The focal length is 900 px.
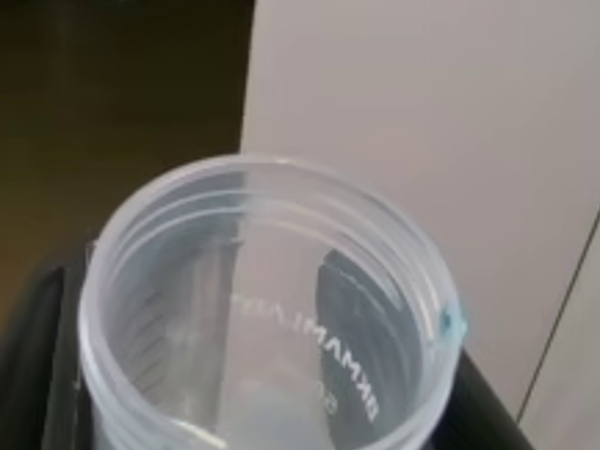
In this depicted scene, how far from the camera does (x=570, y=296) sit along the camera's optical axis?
1108 mm

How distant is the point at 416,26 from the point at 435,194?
201 millimetres

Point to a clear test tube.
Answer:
(266,404)

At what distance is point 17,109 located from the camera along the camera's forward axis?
7.628 ft

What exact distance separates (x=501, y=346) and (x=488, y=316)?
0.05 metres

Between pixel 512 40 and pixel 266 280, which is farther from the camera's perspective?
pixel 512 40

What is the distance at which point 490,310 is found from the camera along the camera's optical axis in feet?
3.74

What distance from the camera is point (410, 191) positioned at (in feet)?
3.52

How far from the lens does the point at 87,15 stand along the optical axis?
2892 millimetres

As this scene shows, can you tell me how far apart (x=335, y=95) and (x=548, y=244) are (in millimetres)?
298

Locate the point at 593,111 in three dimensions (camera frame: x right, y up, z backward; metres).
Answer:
(0.290, 0.112, -0.998)

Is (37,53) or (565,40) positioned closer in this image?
(565,40)

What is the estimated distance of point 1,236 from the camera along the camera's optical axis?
72.55 inches

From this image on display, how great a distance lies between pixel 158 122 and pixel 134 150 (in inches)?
5.91

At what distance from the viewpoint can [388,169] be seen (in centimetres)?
105.9

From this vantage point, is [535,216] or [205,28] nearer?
[535,216]

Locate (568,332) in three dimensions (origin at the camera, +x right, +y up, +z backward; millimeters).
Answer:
(310, -131, -1132)

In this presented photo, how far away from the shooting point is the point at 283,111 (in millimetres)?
1035
